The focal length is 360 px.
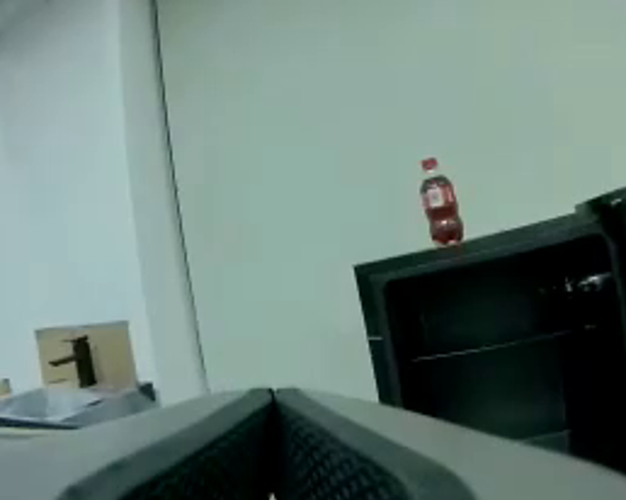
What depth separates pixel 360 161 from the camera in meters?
1.124

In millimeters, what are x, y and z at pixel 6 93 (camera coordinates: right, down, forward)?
(-1659, -832, 1473)

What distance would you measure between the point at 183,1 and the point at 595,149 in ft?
5.500

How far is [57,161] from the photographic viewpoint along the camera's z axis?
129.4cm

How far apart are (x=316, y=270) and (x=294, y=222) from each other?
174 millimetres

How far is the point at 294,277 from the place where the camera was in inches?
46.88

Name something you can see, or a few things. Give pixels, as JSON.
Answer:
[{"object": "shelf", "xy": [491, 348]}]

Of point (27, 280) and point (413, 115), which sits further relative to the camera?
point (27, 280)

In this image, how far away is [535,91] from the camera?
95.4 cm

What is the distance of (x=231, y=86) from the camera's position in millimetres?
1266

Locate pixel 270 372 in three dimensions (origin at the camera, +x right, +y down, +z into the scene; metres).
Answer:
(-0.138, 0.417, 1.214)

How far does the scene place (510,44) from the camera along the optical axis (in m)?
0.968

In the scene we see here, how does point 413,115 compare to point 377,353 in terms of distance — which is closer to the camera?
point 377,353

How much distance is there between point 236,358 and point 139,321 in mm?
358

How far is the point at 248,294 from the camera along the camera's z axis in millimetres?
1243

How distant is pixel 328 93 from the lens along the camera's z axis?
1.152 m

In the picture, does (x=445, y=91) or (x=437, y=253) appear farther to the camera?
(x=445, y=91)

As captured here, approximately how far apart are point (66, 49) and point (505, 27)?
1801 millimetres
